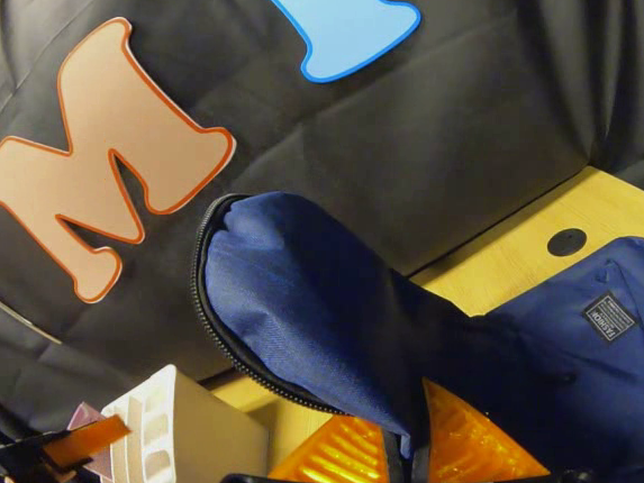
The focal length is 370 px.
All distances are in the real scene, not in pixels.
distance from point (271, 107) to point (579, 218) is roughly 413 millimeters
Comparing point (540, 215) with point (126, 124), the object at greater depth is point (540, 215).
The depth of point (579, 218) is 372 millimeters.
